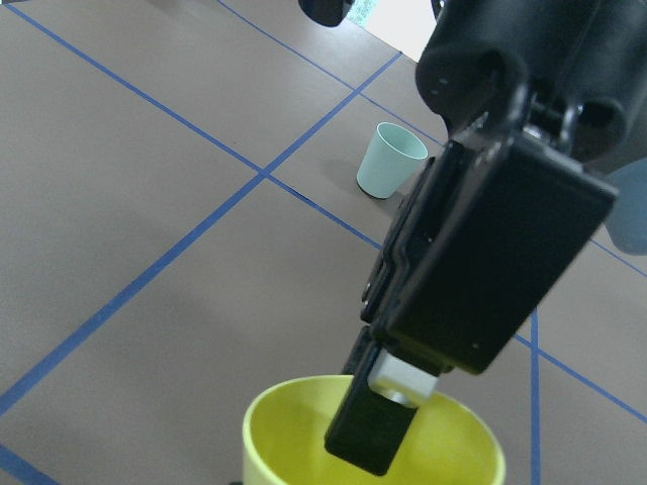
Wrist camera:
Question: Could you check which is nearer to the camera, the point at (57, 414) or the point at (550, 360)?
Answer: the point at (57, 414)

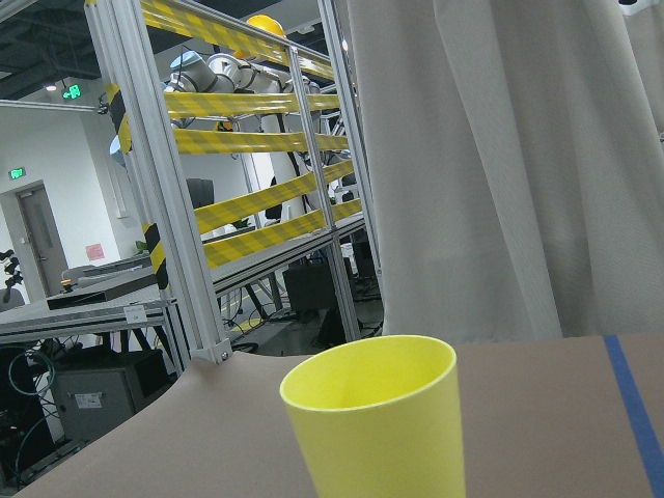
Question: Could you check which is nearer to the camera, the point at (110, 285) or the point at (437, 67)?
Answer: the point at (437, 67)

